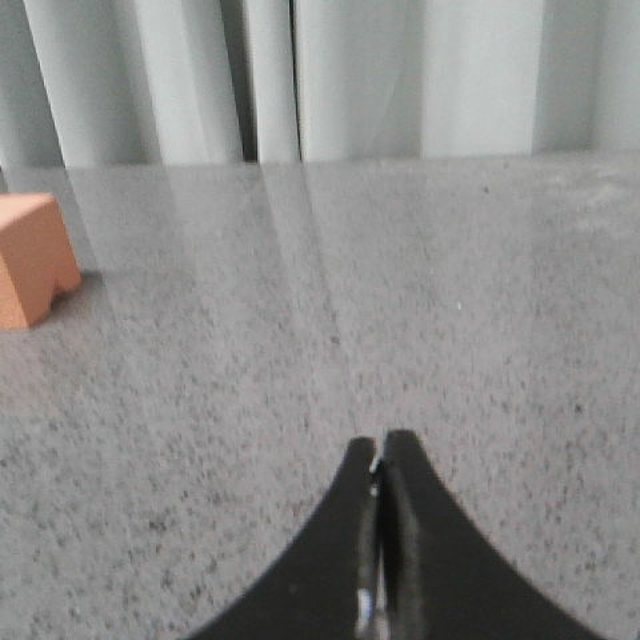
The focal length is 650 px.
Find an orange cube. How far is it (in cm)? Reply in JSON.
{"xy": [10, 260], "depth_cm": 35.3}
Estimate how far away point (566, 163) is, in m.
0.601
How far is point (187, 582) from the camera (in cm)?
21.0
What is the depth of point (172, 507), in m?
0.240
